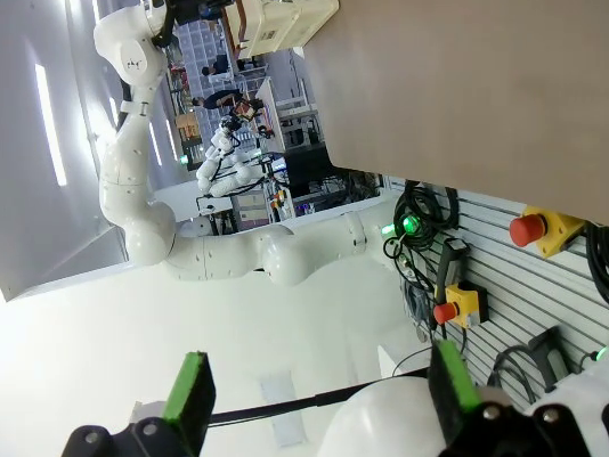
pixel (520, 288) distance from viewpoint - 62.2 cm
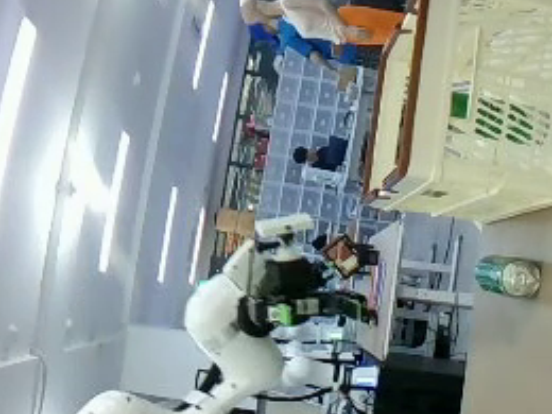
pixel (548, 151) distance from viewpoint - 82.6 cm
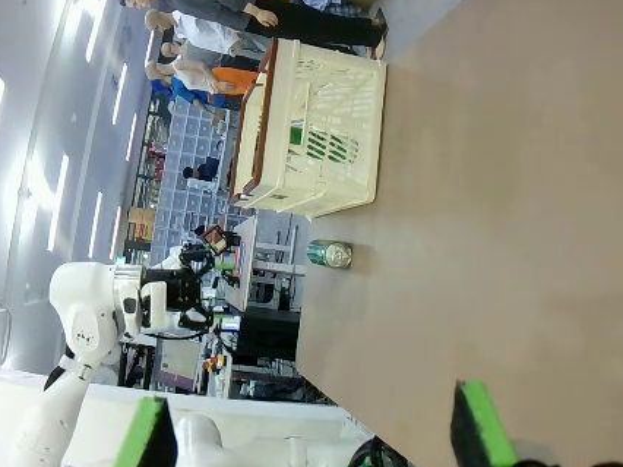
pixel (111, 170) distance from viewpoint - 567.3 cm
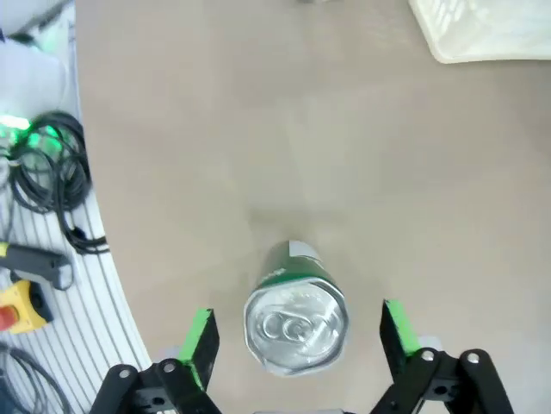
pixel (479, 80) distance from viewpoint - 22.5 cm
